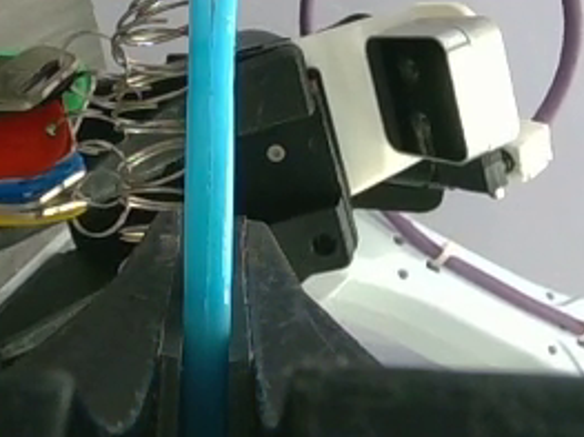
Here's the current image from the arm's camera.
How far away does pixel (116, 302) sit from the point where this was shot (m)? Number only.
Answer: 0.101
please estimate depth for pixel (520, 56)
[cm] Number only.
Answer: 76.2
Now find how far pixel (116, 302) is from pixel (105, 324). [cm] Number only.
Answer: 0.7
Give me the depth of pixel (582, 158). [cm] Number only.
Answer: 79.3
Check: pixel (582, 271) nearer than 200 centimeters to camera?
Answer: Yep.
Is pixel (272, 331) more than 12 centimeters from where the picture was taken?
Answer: Nope.
